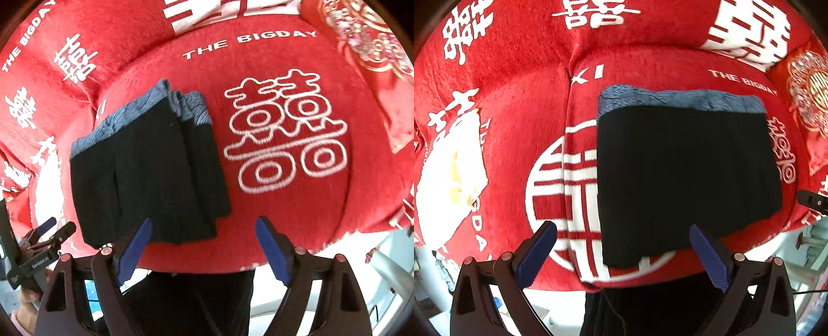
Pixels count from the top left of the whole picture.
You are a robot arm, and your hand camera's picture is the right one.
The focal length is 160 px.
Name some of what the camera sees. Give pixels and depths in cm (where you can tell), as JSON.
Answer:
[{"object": "black pants", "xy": [682, 175], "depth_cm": 16.1}, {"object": "grey patterned waistband", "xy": [680, 99], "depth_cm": 17.0}, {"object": "red sofa seat", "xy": [522, 108], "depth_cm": 27.3}, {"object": "red embroidered cushion", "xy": [810, 90]}]

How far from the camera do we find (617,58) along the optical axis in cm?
29.6

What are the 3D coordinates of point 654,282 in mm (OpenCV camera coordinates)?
(59, 188, 235)

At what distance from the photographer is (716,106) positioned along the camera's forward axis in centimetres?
17.5

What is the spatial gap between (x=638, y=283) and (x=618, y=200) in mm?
185

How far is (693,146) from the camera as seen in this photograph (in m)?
0.166

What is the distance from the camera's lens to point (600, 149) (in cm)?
17.3

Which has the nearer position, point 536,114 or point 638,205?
point 638,205

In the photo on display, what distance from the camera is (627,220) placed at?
0.158 metres

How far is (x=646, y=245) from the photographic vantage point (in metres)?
0.155

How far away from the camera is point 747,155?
0.161m

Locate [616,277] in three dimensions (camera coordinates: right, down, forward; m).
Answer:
(-0.010, 0.175, 0.236)

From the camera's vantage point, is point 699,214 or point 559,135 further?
point 559,135

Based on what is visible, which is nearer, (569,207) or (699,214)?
(699,214)

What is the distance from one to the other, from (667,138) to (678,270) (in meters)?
0.220

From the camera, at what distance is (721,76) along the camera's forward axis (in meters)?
0.278

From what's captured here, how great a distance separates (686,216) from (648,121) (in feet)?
0.366

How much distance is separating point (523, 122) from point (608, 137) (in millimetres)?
221
